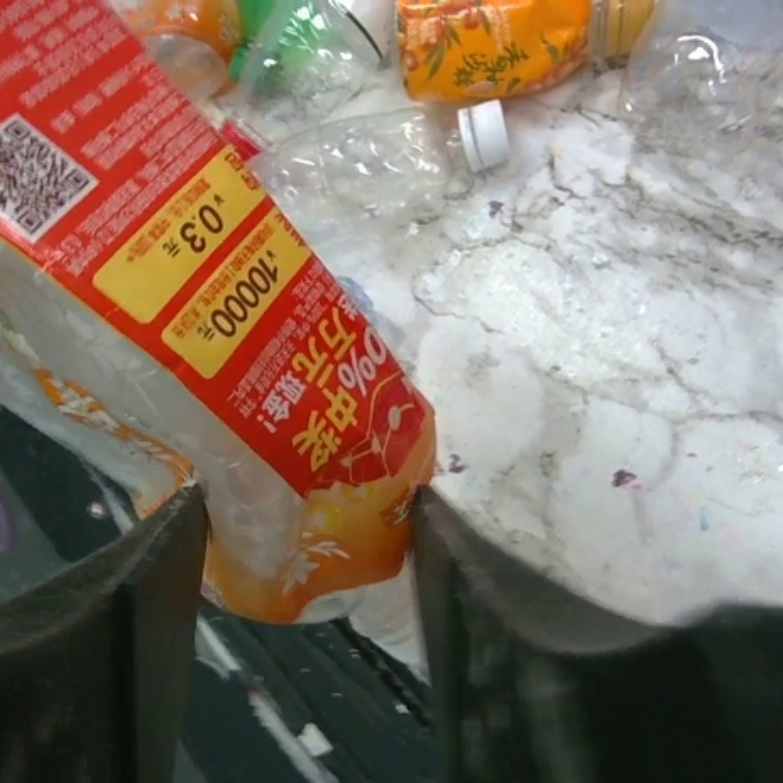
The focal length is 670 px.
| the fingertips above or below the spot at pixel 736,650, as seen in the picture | above |
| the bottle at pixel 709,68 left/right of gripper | right |
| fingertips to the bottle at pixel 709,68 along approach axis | 24 centimetres |
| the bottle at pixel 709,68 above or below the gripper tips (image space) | above |
